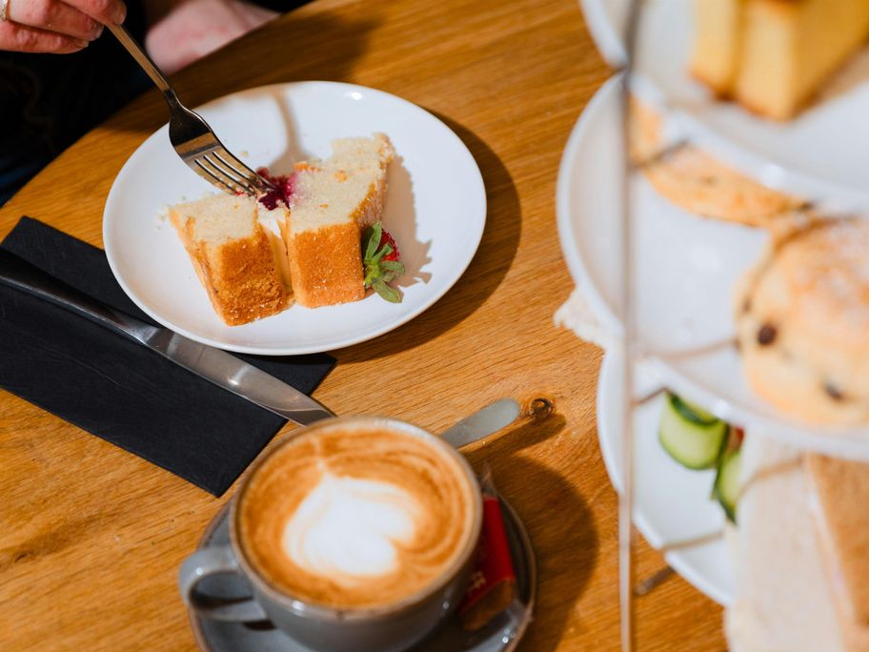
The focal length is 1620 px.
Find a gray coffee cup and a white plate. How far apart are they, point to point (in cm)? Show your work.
Gray coffee cup: pixel (333, 620), depth ≈ 60.5 cm
White plate: pixel (275, 144), depth ≈ 88.2 cm
Offset across the image ≈ 22.8 cm
Depth offset = 88.2 - 60.5 = 27.7 cm
Distance = √(offset across the image² + depth offset²) = √(22.8² + 27.7²) = 35.9 cm
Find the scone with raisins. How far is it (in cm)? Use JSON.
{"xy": [858, 320], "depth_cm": 55.5}
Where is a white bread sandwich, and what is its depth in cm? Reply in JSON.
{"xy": [779, 577], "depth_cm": 60.3}
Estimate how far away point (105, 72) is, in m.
1.089
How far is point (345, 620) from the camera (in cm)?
60.4
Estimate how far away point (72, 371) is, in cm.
77.9
